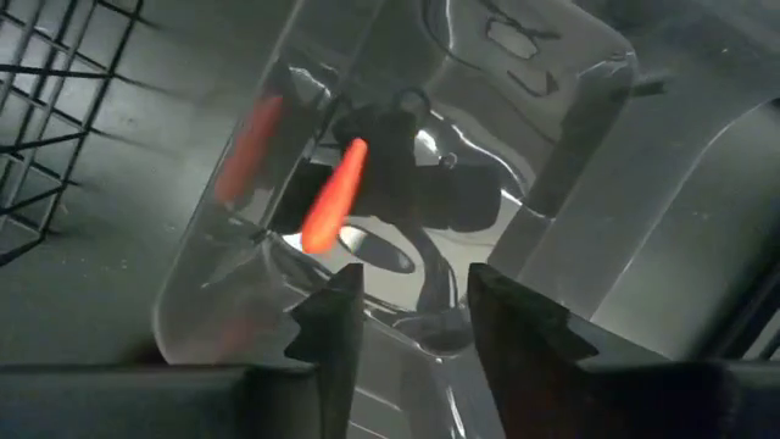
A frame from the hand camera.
Seen from the gripper's frame, the fingertips reach the small smoky translucent bin near (402, 183) by moving 0.4 cm to the left, 0.3 cm up and 9.5 cm forward.
